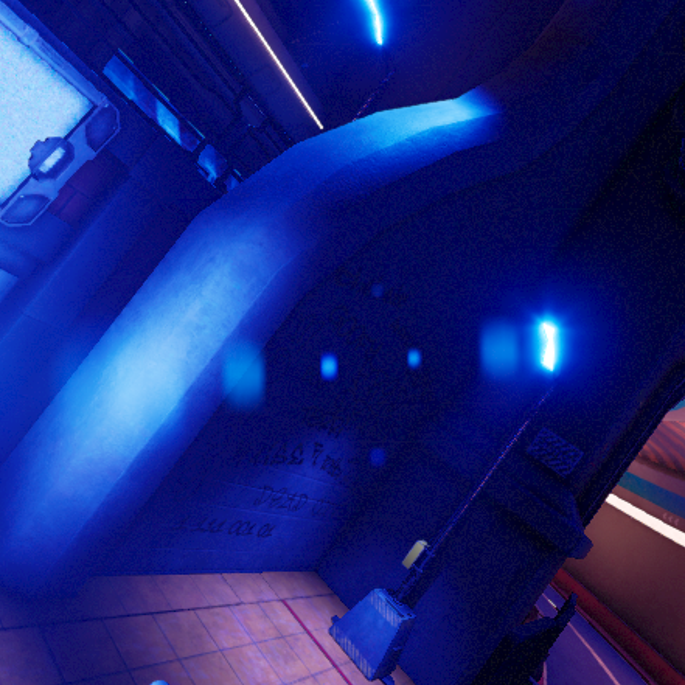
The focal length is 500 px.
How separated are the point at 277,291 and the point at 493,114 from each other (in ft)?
13.7

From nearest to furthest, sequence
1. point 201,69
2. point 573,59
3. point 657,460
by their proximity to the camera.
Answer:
point 573,59 < point 201,69 < point 657,460

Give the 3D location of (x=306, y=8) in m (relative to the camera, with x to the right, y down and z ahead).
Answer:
(-0.84, -8.49, 13.14)

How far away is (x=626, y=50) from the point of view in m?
7.98

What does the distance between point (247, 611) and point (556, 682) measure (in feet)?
41.9

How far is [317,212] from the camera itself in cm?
549

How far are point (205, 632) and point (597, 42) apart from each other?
1038 cm

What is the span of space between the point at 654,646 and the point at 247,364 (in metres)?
35.3

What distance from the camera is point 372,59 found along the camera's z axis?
13.8m

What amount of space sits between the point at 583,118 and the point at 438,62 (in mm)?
5743

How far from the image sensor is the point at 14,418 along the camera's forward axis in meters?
6.58

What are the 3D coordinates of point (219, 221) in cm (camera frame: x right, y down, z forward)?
(-131, -130, 558)

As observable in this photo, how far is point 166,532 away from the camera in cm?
659

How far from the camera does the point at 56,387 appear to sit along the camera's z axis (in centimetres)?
675

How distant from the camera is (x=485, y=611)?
27.8ft

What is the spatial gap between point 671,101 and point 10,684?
48.7 ft

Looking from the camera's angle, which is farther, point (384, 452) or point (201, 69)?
point (201, 69)

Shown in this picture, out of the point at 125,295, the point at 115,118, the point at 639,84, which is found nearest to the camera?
the point at 115,118

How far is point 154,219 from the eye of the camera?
655cm

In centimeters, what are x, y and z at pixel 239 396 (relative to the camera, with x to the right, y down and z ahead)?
(-125, 69, 629)

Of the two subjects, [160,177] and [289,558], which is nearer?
[160,177]

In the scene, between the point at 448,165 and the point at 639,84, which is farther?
the point at 639,84

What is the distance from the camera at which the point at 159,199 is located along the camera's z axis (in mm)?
6160
